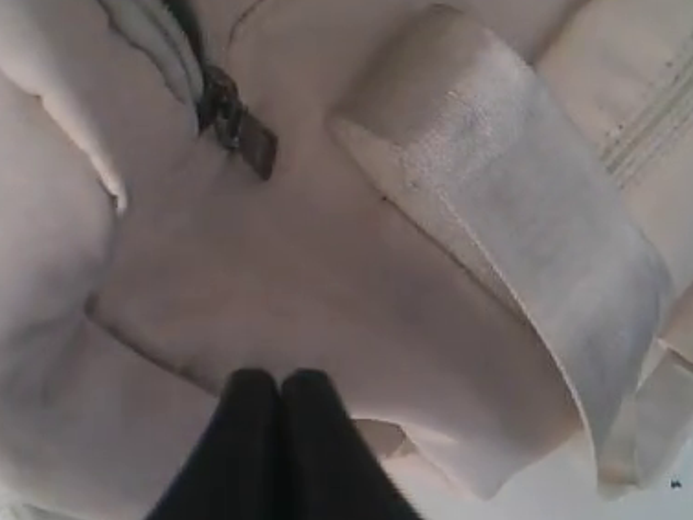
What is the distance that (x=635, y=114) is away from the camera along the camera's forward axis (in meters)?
0.25

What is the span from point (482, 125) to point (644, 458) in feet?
0.50

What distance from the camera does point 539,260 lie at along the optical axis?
0.732 ft

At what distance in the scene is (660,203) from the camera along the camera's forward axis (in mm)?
264

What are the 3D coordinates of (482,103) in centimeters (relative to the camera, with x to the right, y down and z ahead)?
(3.2, -3.6, 21.3)

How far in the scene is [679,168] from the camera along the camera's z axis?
0.26m

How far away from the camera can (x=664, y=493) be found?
1.033ft

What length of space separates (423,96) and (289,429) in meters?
0.13

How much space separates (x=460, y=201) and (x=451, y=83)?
0.092ft

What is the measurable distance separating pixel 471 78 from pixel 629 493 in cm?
16.6

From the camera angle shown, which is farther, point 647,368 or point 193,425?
point 647,368

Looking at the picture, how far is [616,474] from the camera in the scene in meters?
0.30

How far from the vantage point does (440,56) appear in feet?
0.71

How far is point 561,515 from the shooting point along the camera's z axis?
308 mm

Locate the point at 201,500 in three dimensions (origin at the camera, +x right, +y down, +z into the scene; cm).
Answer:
(-1.4, 2.2, 8.5)

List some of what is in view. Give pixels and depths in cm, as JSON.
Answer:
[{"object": "pale webbing strap", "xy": [506, 201], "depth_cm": 21.7}]

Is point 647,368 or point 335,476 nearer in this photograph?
point 335,476

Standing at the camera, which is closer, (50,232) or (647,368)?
(50,232)
